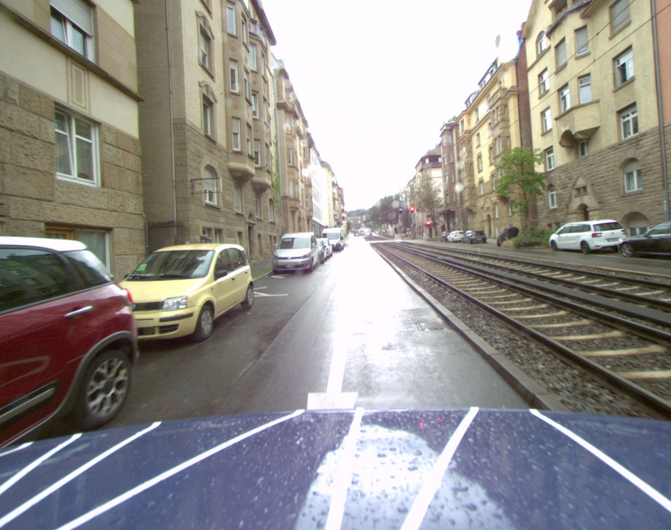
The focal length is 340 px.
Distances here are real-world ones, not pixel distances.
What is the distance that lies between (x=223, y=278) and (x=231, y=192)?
13.2 meters

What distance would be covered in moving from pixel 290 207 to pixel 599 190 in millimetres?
25574

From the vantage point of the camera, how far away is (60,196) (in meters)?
8.18

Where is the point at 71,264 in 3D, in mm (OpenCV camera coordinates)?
(-2373, -15, 3274)

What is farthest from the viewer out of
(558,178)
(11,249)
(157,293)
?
(558,178)

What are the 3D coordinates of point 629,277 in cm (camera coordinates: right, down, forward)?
(832, 37, 901)

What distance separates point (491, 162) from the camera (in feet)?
127

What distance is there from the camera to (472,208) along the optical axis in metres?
44.9

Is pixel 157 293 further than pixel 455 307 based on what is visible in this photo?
No

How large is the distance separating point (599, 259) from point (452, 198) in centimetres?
4068

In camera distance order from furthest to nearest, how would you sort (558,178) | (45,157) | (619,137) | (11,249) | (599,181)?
1. (558,178)
2. (599,181)
3. (619,137)
4. (45,157)
5. (11,249)

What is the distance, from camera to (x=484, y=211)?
41511mm

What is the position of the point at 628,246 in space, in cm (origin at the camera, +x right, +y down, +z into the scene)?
(1257, -79, 1357)

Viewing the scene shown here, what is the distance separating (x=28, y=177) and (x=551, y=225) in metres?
32.1

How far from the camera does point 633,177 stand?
18.9m

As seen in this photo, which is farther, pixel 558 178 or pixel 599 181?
pixel 558 178

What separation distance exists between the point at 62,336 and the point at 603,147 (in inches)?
1088

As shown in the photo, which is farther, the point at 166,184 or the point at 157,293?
the point at 166,184

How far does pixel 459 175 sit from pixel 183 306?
5400 cm

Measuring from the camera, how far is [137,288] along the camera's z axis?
5.58 metres

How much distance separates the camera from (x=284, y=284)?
41.6 ft

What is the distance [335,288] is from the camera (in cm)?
1096

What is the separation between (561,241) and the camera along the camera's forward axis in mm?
18241
